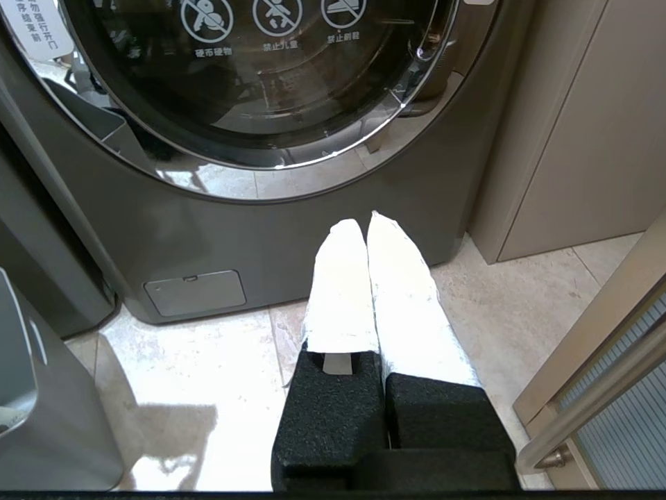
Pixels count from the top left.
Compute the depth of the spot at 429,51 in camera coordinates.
The spot at 429,51 sits about 57.3cm away.
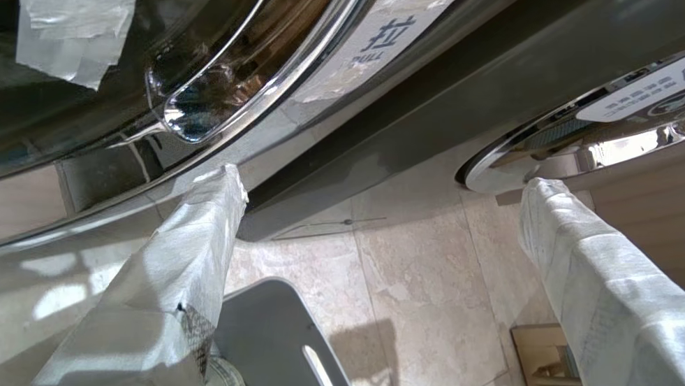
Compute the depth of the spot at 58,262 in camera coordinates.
The spot at 58,262 sits about 59.6cm away.
